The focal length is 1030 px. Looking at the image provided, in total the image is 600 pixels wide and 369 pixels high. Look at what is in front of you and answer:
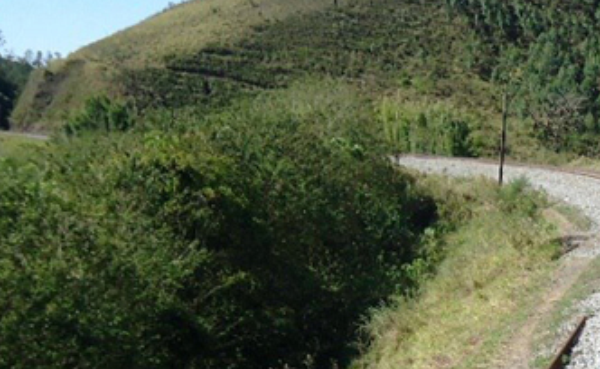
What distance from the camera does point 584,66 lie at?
6943 centimetres

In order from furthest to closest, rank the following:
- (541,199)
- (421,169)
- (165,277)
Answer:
(421,169) > (541,199) > (165,277)

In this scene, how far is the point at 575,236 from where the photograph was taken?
21241 mm

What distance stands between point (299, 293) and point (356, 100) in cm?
2330

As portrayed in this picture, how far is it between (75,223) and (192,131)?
1074cm

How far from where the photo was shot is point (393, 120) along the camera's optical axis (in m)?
56.7

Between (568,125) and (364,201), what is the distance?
3021cm

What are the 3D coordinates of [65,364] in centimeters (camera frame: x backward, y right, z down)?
(-1568, -338, 264)

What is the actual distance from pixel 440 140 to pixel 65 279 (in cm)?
4157

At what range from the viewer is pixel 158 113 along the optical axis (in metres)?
34.2

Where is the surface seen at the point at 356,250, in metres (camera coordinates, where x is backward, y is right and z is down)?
(-28.57, 1.59, 1.83)

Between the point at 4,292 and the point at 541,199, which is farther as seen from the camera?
the point at 541,199

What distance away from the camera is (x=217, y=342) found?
1967cm

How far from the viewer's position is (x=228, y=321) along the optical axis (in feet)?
67.1

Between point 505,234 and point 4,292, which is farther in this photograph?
point 505,234

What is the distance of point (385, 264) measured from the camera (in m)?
29.1

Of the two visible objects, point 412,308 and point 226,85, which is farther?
point 226,85

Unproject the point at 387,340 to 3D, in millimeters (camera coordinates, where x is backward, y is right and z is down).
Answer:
(-19133, 1633, 2910)

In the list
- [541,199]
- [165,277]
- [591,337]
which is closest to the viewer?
[591,337]

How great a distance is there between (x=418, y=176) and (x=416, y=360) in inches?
923

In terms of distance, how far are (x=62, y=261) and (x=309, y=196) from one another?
1173cm

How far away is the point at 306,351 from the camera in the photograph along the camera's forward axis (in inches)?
879

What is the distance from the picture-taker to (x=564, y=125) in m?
57.9
